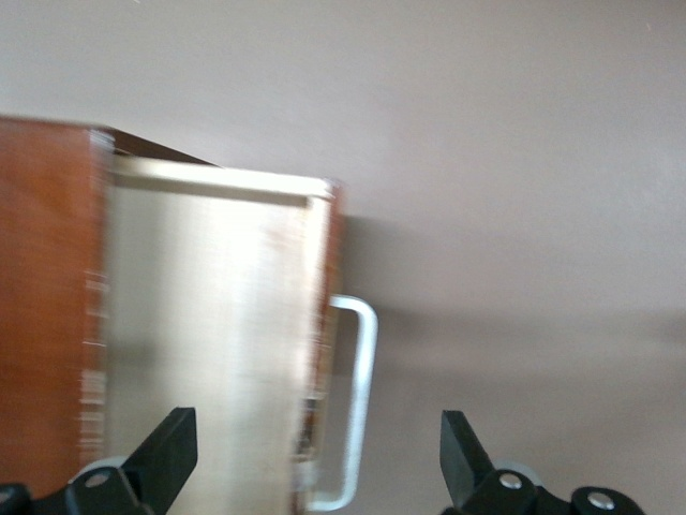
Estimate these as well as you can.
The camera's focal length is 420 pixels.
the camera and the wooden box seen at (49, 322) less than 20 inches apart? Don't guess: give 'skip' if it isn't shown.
yes
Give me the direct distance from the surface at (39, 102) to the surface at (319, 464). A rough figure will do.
19 inches
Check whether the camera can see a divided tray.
no
